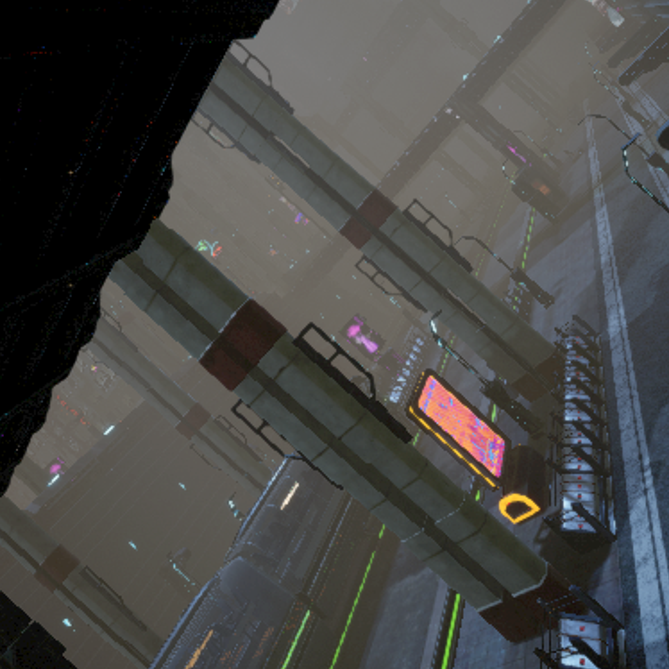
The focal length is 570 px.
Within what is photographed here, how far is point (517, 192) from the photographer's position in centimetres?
4373

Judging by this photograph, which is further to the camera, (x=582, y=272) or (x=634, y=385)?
(x=582, y=272)

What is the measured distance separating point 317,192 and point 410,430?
54.0 ft

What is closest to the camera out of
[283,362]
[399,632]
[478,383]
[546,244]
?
[283,362]

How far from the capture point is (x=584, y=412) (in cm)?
1898

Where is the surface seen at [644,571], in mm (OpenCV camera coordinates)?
(6530, 5063, 12987)

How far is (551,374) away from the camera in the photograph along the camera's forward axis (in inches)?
813

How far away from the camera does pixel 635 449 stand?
1630 centimetres

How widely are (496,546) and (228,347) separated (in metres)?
7.48

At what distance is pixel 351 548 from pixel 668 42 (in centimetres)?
2970

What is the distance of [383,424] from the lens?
1305 cm

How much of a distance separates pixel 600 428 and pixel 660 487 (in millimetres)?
3732

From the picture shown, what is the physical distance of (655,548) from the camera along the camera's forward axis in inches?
521

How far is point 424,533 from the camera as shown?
13.7 m

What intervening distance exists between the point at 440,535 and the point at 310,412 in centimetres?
434

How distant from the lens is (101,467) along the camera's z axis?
3916 centimetres

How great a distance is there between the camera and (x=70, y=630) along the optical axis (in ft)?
104

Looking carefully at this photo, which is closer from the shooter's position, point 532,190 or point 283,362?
point 283,362

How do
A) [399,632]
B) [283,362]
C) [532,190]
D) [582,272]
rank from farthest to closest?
[532,190]
[582,272]
[399,632]
[283,362]

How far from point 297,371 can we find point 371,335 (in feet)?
106

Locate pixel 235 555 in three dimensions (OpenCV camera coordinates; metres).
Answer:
(-7.43, 16.14, 41.34)

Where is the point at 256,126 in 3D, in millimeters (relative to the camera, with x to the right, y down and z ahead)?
(-3067, -7952, 21612)
